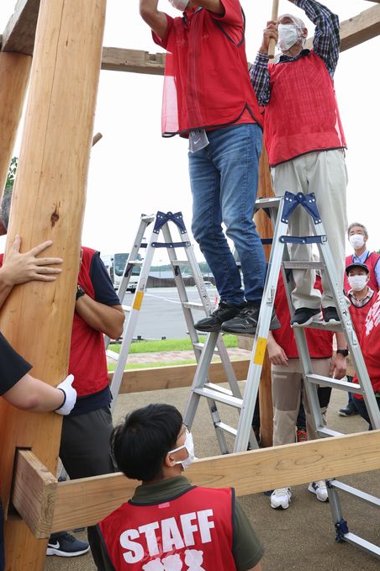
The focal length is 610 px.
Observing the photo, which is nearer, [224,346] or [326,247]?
[326,247]

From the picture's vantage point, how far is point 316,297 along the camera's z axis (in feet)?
12.3

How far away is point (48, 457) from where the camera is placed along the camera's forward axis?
2379 millimetres

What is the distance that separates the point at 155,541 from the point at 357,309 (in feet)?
14.1

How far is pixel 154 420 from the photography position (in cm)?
204

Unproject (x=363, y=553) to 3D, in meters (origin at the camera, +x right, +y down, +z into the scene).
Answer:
(1.07, 1.63, 3.83)

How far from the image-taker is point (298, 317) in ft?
11.9

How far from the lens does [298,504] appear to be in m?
4.59

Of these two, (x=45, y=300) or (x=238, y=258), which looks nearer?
(x=45, y=300)

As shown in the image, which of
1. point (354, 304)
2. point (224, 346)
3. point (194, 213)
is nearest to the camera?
point (194, 213)

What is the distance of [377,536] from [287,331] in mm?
1462

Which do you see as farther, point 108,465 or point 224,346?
point 224,346

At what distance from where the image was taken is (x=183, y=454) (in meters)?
2.06

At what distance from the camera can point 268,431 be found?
5.07 metres

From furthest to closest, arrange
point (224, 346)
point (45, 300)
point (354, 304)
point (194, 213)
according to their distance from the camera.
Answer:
point (354, 304) → point (224, 346) → point (194, 213) → point (45, 300)

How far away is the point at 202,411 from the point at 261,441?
204 centimetres

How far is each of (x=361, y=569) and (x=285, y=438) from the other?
110 cm

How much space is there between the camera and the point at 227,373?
4072 millimetres

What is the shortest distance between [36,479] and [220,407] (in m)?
5.74

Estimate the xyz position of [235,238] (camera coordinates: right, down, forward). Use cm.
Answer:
(25, -25, 323)

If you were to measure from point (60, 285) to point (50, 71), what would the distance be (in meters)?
0.86

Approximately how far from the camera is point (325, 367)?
14.9ft

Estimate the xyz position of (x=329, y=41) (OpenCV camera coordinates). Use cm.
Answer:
(87, -152, 366)
